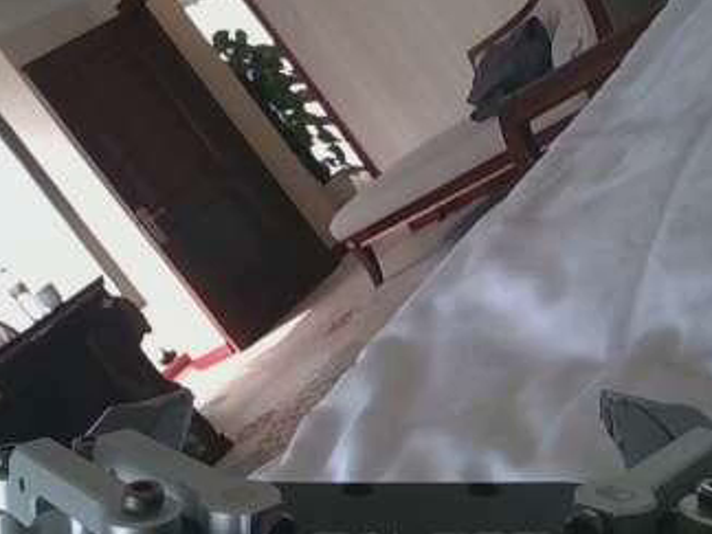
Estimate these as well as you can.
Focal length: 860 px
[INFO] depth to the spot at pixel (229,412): 379.7 centimeters.
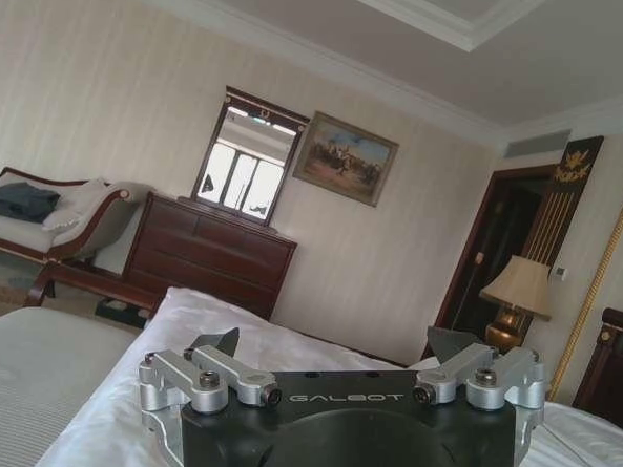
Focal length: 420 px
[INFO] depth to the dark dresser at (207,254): 310.5 centimeters.
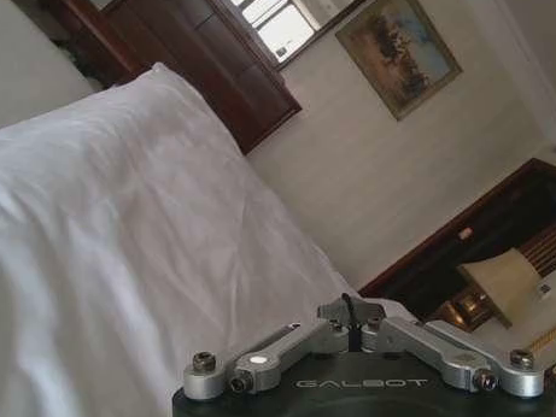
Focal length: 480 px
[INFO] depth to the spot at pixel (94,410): 34.2 centimeters.
